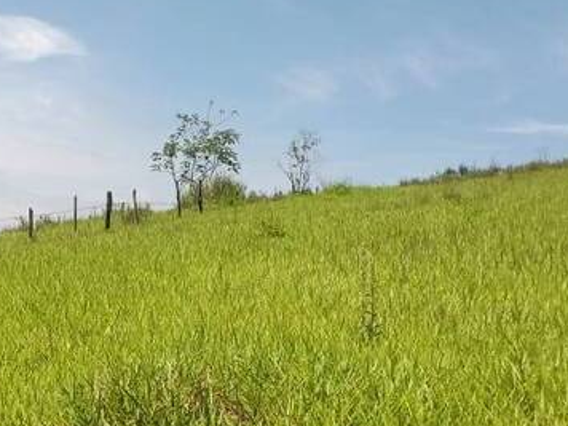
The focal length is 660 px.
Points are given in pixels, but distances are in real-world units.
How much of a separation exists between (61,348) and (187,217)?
22255mm

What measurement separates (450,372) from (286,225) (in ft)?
39.3

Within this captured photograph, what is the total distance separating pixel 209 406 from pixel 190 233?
12972 mm

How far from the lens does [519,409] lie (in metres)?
3.05

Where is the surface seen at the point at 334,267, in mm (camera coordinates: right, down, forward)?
(608, 669, 8098)

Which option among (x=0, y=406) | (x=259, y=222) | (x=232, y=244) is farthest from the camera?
(x=259, y=222)

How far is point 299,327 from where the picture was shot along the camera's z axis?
15.9ft

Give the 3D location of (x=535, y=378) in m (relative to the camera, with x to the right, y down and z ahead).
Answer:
(1.29, 0.85, 3.40)

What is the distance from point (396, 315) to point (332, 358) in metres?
1.32

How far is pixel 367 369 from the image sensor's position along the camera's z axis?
3.71 m

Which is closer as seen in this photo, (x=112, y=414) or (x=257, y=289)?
(x=112, y=414)

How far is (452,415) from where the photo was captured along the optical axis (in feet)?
10.1

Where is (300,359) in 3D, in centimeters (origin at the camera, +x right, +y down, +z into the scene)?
(10, 87, 387)

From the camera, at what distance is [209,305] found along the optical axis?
6.11 m

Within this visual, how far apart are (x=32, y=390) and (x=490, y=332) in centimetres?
294

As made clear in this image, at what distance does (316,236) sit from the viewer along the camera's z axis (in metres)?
12.2

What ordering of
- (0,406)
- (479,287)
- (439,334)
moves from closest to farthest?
1. (0,406)
2. (439,334)
3. (479,287)

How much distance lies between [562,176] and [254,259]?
85.3 feet

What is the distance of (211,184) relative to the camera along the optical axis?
53274 mm

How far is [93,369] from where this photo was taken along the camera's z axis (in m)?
4.19

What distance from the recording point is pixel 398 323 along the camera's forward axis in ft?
15.9

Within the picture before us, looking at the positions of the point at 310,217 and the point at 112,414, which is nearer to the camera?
the point at 112,414

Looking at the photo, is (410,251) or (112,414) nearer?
(112,414)
